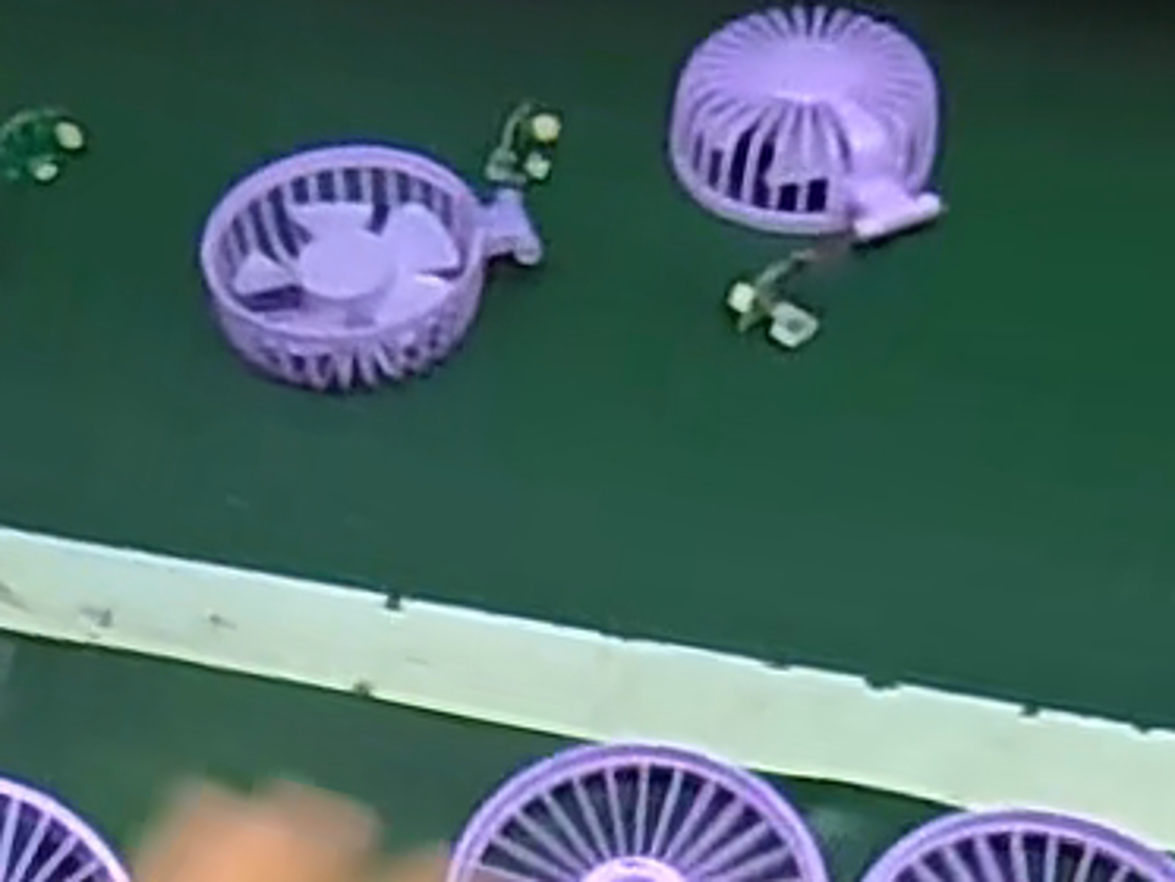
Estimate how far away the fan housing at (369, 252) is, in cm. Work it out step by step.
Opposite edges: (198, 259), (541, 259)
Real size ≈ 11.2 cm
Apparent size = 541 − 198 = 343 px
Focal length ≈ 1900 px
Distance from the camera = focal length × real size / apparent size = 1900 × 11.2 / 343 = 62.0 cm
